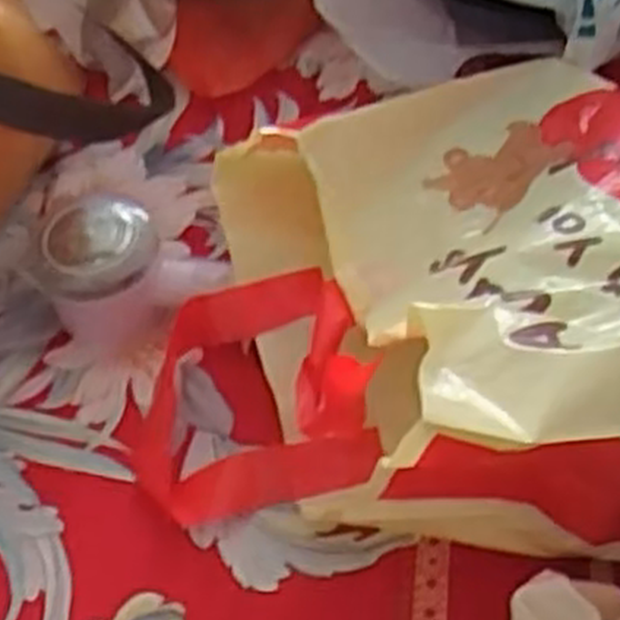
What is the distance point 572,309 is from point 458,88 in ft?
0.721

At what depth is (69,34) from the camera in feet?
2.717

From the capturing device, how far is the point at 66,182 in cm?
75.5

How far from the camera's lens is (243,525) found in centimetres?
56.5

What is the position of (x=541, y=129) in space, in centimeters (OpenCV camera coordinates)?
(15.2, -11.9, 63.5)

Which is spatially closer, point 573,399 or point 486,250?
point 573,399

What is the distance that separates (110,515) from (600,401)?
0.970 feet

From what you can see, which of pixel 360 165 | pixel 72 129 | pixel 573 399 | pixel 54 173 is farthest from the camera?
pixel 54 173

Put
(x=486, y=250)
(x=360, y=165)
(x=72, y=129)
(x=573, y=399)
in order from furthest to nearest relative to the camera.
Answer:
(x=360, y=165) > (x=486, y=250) > (x=72, y=129) > (x=573, y=399)

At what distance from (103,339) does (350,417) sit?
233 millimetres

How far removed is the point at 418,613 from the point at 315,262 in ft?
0.730

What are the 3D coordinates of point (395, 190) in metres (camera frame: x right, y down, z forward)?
(0.053, -0.074, 0.608)

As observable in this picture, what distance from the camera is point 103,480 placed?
60.1 centimetres

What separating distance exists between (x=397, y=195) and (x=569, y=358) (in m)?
0.208

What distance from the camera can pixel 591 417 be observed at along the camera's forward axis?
1.383ft

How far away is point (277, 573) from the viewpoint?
54.8 centimetres

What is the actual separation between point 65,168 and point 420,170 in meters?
0.288

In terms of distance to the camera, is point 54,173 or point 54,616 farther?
point 54,173

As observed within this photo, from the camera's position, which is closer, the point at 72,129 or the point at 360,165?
the point at 72,129

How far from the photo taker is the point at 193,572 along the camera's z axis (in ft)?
1.830

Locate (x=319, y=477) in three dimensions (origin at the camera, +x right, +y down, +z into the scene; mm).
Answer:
(6, 93, 568)

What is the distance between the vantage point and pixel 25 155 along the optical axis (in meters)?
0.656

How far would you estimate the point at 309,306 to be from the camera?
61.9cm
